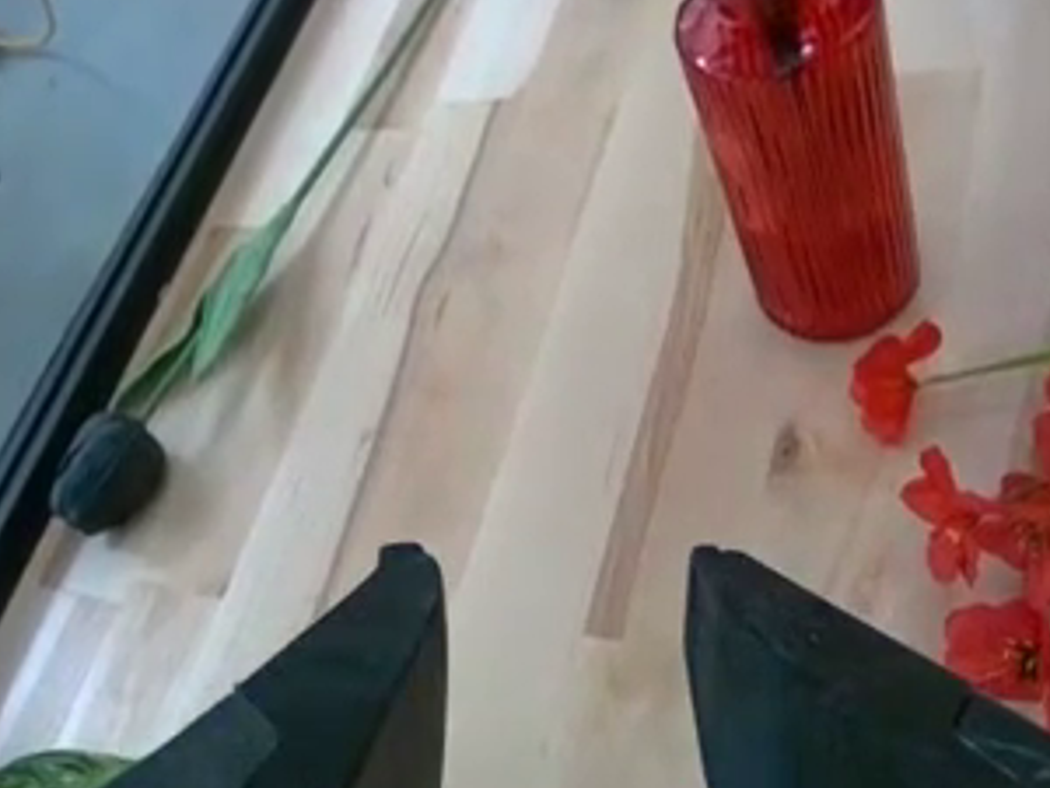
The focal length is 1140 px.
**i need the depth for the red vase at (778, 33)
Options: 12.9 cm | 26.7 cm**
26.7 cm

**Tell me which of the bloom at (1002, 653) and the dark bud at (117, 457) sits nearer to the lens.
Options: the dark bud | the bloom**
the bloom

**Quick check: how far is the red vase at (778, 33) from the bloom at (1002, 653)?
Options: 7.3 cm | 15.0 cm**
15.0 cm

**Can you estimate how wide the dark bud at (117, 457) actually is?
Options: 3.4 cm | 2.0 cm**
3.4 cm

